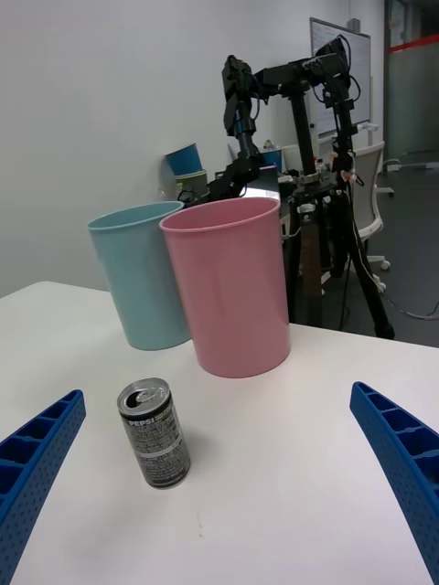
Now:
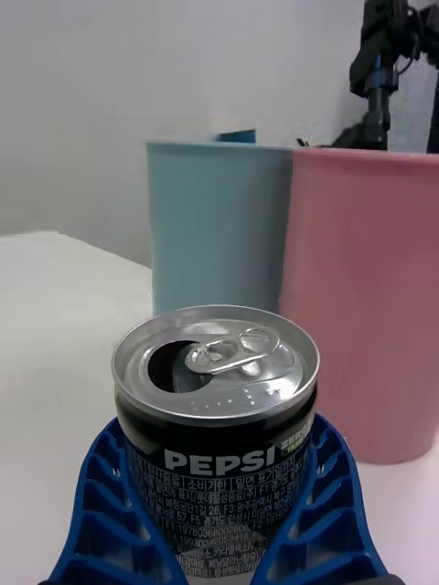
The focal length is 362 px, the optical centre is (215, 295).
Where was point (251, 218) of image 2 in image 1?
[157, 258]
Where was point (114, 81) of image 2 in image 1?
[61, 138]
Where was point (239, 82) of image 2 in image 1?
[171, 104]
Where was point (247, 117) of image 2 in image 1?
[186, 132]
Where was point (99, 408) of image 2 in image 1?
[98, 386]
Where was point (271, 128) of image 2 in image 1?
[211, 135]
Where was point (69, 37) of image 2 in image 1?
[15, 114]
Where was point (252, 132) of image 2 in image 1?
[193, 146]
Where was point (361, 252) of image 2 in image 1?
[197, 272]
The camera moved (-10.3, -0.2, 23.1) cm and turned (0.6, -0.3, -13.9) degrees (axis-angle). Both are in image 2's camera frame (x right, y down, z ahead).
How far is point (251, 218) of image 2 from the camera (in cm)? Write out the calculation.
In image 1: (157, 258)
Lens distortion: small
Without the rotation = (157, 258) rotated by (-0.6, 0.3, 13.9) degrees = (169, 249)
Disparity in x = 169 - 251 = -82 px
Pixels from centre = 169 - 215 = -46 px
Depth = (focal length * move right - pixels from centre * move ahead) / disparity = (362 * (-10.3) - (-46) * 23.1) / (-82) = (-3728.6 - (-1062.6)) / (-82) = -2666 / (-82) = 32.5 cm
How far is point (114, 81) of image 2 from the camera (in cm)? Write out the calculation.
In image 1: (61, 138)
Lens distortion: small
Without the rotation = (61, 138) rotated by (-0.6, 0.3, 13.9) degrees = (105, 111)
Disparity in y = 111 - 81 = 30 px
Pixels from centre = 111 - 295 = -184 px
Depth = (focal length * move down - pixels from centre * move ahead) / disparity = (362 * (-0.2) - (-184) * 23.1) / 30 = (-72.4 - (-4250.4)) / 30 = 4178 / 30 = 139.3 cm
